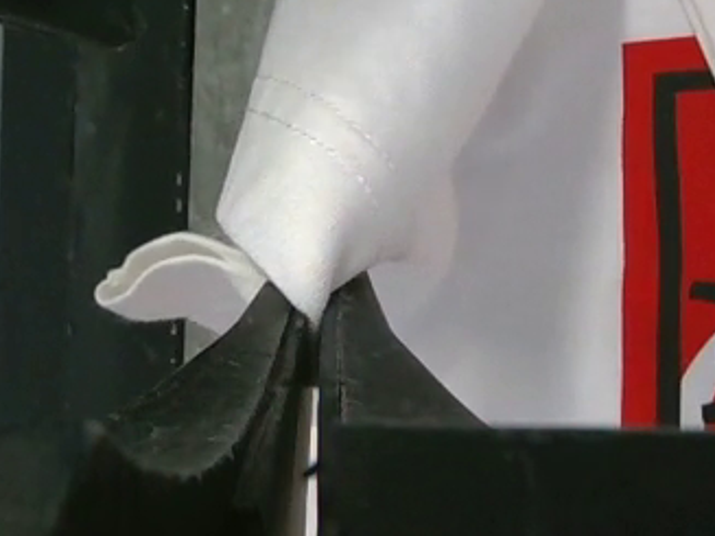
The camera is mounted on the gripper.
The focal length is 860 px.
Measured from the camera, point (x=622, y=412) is 11 inches away.
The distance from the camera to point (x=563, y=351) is 11 inches.
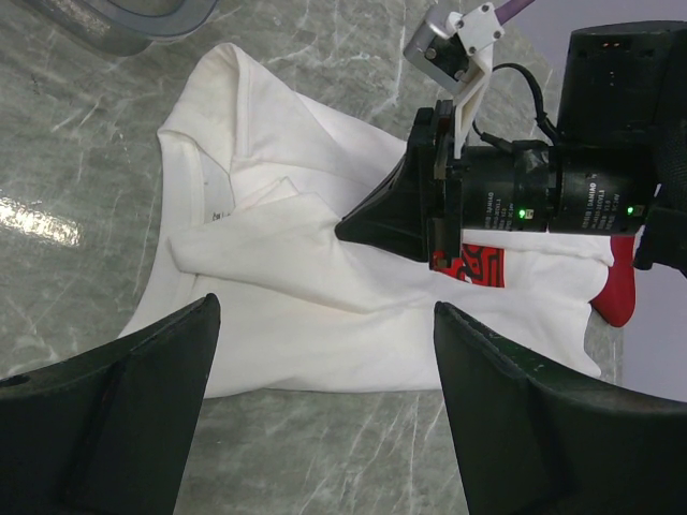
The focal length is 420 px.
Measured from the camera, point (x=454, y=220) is 11 inches away.
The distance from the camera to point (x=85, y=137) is 11 inches.
